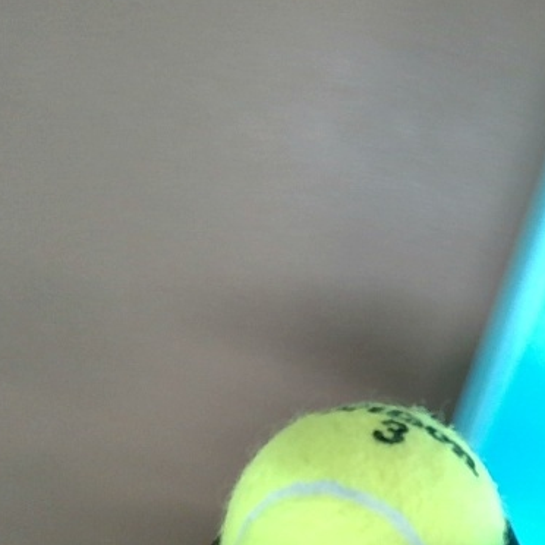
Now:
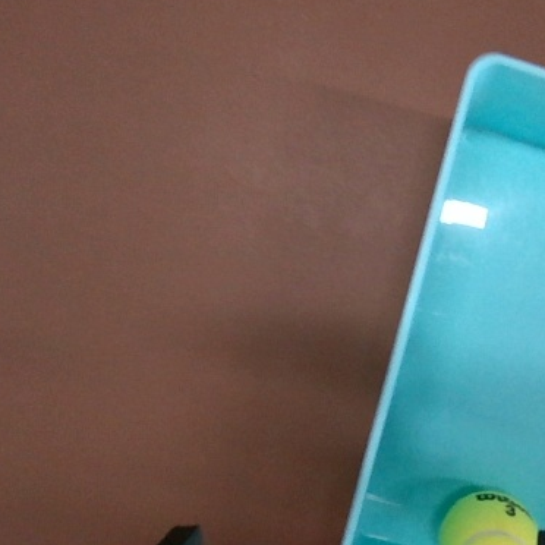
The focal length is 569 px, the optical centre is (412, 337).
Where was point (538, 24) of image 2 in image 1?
out of view
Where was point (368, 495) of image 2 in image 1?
hidden
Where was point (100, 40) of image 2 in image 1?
out of view
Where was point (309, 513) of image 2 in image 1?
hidden
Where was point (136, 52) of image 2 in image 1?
out of view
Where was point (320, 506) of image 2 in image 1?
hidden
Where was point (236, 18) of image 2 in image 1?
out of view
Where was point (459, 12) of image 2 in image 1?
out of view
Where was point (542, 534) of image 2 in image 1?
on the gripper
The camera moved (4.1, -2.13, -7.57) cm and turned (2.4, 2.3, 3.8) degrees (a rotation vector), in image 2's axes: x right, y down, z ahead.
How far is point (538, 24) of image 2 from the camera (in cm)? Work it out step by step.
In image 1: out of view, so can't triangulate
Depth by eye ~ 37.2 cm
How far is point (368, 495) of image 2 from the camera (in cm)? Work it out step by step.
In image 1: hidden, so can't triangulate
Depth by eye ~ 40.8 cm
